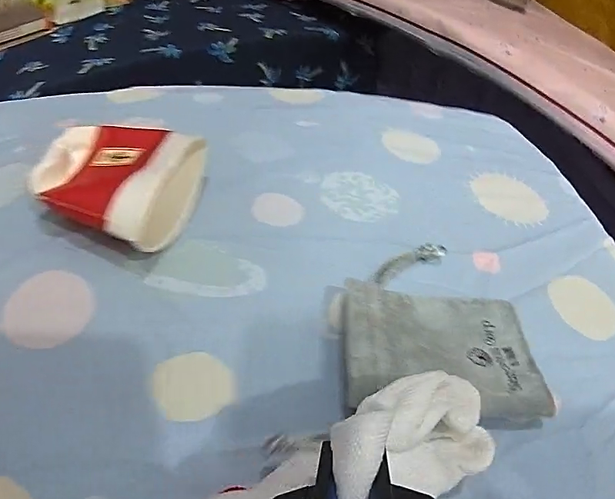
(1) Find the depth of the spot at <215, 317>. In millimeters, please. No need to be exact. Reply in plain English.
Solution: From where the picture was taken, the spot at <215, 317> is about 216 millimeters away.
(2) Would you say the spot at <303, 60> is behind the spot at <534, 241>, depth-wise, from the camera's view?
Solution: yep
(3) If I'm looking through this camera, how far away is the spot at <189, 372>, in millimeters? No need to be exact. Reply in plain English.
Solution: The estimated depth of the spot at <189, 372> from the camera is 193 millimeters.
